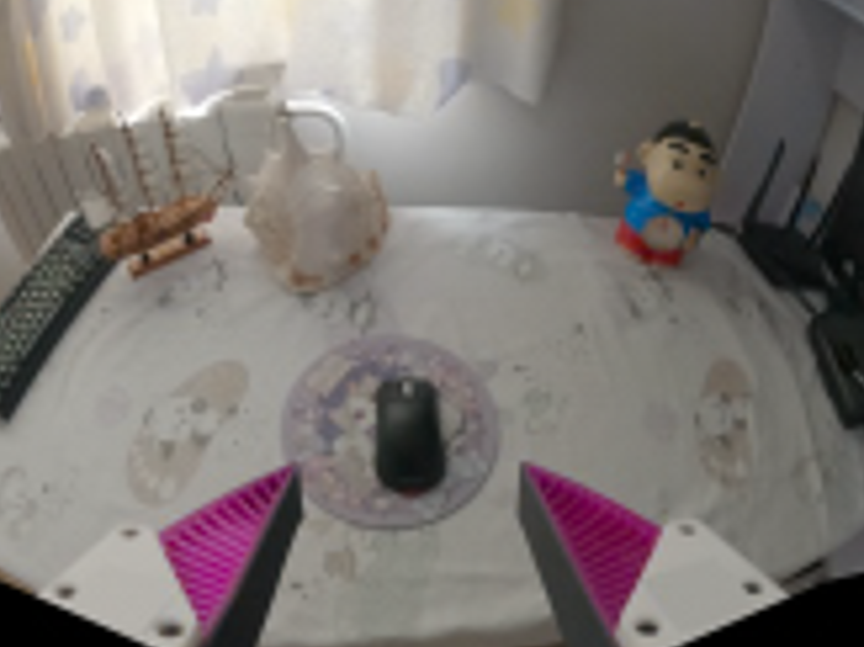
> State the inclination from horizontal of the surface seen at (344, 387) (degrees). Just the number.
1
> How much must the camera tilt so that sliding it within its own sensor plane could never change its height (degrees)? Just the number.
40
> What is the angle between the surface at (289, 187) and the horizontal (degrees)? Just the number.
51
